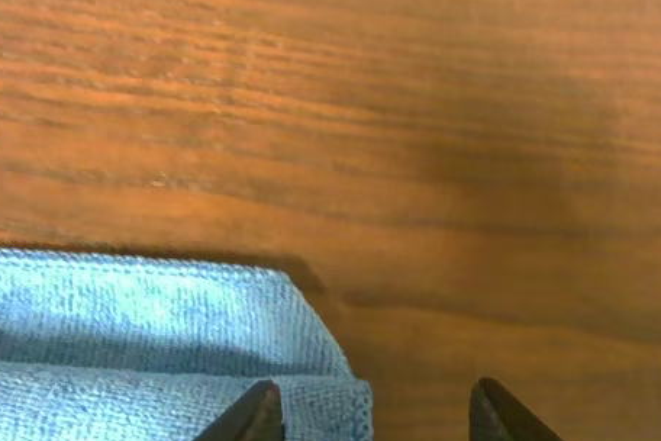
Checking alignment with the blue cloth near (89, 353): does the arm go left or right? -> Left
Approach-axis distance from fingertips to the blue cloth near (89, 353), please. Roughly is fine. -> 0.03 m
